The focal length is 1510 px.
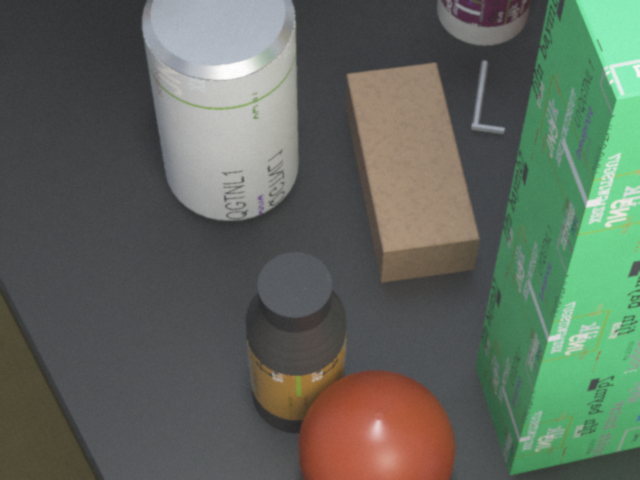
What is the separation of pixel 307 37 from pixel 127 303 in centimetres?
18.1

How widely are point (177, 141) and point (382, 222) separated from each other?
0.102 metres

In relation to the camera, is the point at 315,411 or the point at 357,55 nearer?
the point at 315,411

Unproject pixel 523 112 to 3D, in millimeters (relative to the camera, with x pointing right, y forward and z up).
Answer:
(104, 770, 65)

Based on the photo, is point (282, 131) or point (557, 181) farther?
point (282, 131)

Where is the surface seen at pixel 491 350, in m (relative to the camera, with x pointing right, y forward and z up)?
(0.075, 0.655, -0.048)

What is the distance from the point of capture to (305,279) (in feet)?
1.985

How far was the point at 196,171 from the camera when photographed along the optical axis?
2.297 feet

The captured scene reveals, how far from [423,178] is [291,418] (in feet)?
0.438

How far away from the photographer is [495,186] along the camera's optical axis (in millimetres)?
747

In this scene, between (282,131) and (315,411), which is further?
(282,131)

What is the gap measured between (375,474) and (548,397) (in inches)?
2.99

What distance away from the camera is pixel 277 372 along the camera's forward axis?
0.628 meters

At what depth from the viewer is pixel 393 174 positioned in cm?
71.5

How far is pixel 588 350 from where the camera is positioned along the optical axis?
572 millimetres

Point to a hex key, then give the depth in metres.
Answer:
(479, 104), 0.769 metres

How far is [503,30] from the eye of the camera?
0.785 m

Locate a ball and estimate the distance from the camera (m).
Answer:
[376,431], 0.608 m

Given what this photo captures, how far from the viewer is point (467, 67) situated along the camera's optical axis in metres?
0.785
